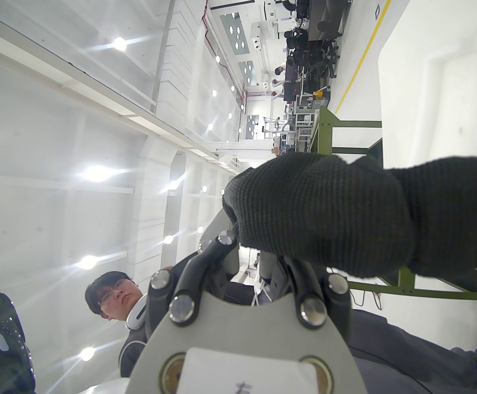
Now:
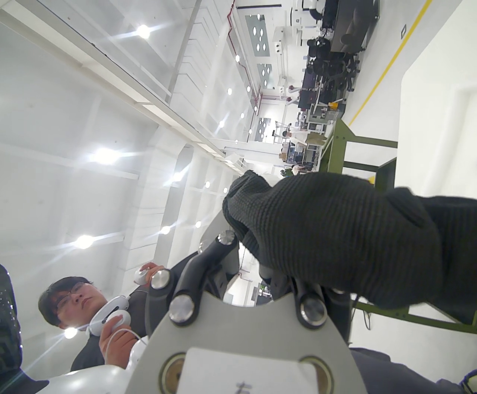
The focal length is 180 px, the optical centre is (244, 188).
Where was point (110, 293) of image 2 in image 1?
hidden
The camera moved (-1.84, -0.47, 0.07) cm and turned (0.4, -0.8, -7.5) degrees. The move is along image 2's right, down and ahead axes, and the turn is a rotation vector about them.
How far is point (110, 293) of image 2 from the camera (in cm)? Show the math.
Match in image 1: hidden, so can't triangulate
Depth ≈ 388.2 cm
